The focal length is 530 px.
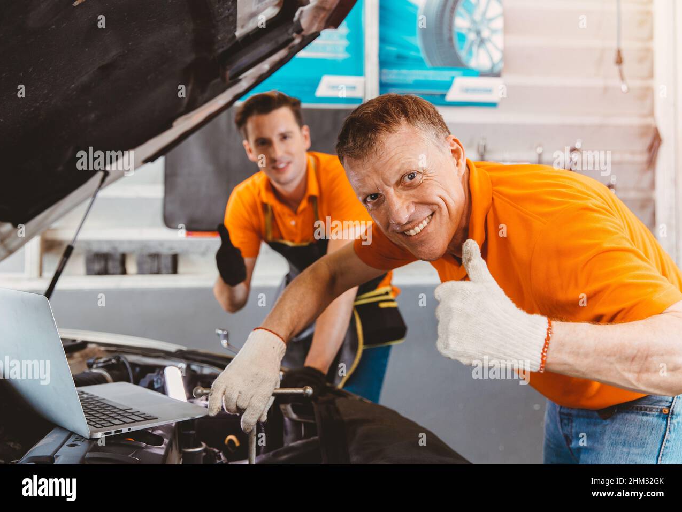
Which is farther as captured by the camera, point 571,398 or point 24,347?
point 571,398

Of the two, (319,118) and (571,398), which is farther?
(319,118)

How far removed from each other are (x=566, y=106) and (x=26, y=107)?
197 centimetres

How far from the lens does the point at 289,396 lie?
110 cm

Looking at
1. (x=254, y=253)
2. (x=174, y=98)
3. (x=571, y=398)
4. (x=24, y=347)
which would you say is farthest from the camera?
(x=254, y=253)

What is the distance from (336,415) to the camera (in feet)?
3.46

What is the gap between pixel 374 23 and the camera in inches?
81.6

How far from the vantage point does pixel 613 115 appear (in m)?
2.21

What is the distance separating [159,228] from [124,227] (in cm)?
14

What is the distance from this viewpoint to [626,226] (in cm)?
89

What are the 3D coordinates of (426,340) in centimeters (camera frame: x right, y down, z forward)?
(35, 35, 218)

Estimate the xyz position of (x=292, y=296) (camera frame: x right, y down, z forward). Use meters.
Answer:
(-0.10, 0.09, 1.12)

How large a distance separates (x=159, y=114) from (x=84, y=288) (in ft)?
3.27

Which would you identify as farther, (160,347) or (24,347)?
(160,347)

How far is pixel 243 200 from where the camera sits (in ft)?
6.57

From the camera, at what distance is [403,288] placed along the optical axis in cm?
220

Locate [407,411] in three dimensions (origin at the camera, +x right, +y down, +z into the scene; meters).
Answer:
(0.28, 0.64, 2.17)

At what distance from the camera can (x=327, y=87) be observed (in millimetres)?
2084

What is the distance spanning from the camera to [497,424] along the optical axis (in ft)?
7.23

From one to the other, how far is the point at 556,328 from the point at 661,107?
6.29 ft

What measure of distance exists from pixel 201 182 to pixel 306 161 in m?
0.46

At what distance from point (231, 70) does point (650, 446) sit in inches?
48.3

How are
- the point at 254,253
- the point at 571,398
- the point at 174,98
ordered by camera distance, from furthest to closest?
1. the point at 254,253
2. the point at 174,98
3. the point at 571,398
